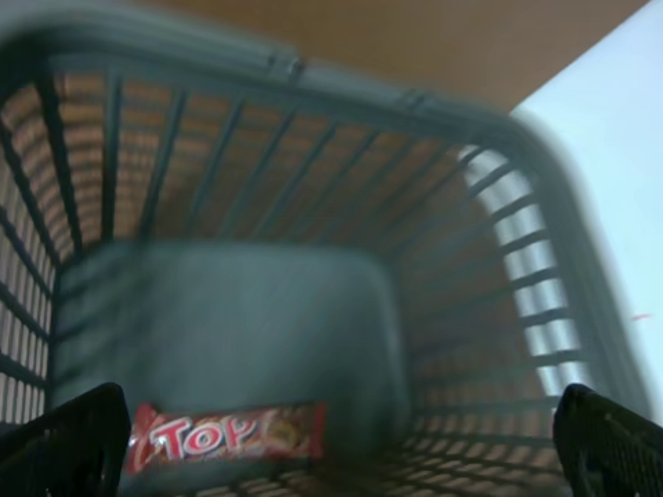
extra camera distance the spot at pixel column 456, row 336 compared to the spot at pixel column 22, row 286: 7.0 inches
far object the spot at pixel column 131, row 240 vs the spot at pixel column 630, row 367: The spot at pixel column 131, row 240
the spot at pixel column 629, row 71 range from camera: 22.5 inches
point-to-point distance the spot at pixel column 131, row 240–the spot at pixel column 456, row 336: 13.3 inches
camera depth of the spot at pixel column 263, row 374: 17.8 inches
distance camera to the spot at pixel column 294, row 280: 19.9 inches
